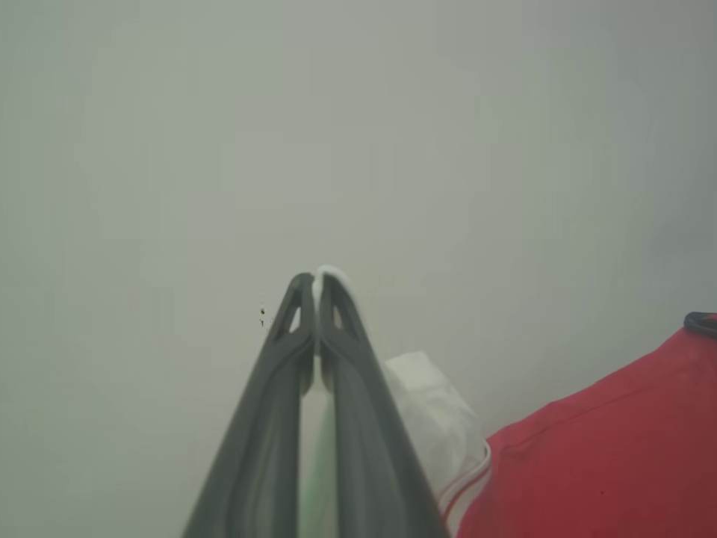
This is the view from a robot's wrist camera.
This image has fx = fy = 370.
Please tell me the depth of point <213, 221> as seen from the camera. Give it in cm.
36 centimeters
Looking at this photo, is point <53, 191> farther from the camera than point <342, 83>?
no
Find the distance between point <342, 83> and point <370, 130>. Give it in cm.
6 centimeters
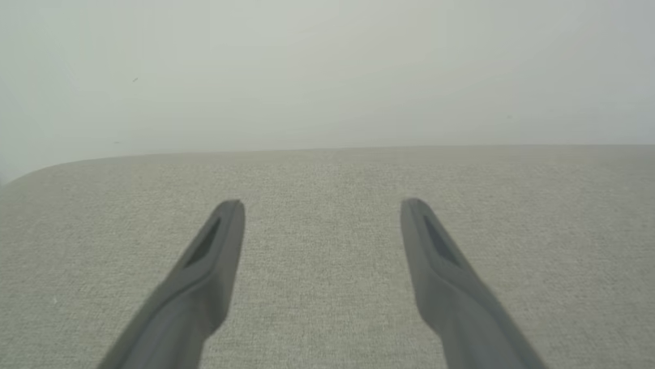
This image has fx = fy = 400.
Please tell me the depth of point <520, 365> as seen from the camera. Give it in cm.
6 centimeters
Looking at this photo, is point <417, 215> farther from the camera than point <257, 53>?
no
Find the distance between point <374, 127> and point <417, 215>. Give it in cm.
61 centimeters
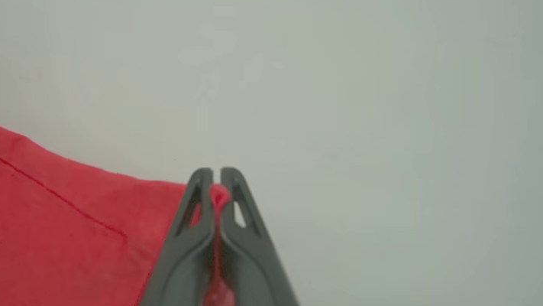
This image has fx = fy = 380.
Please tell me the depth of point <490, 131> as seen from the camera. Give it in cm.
24 centimeters
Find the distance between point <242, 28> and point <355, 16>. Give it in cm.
7 centimeters
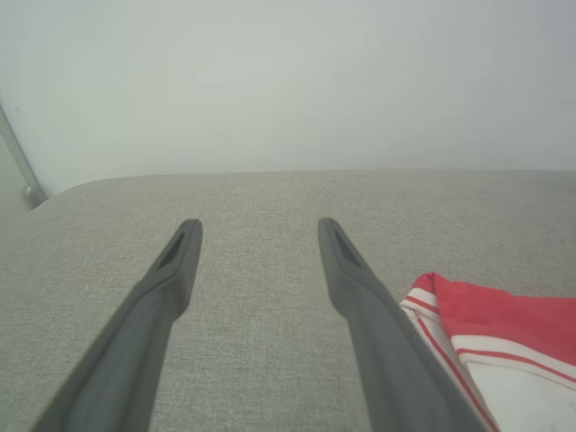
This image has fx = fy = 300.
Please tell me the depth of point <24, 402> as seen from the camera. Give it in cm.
18 centimeters
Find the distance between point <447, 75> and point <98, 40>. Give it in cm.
69 centimeters
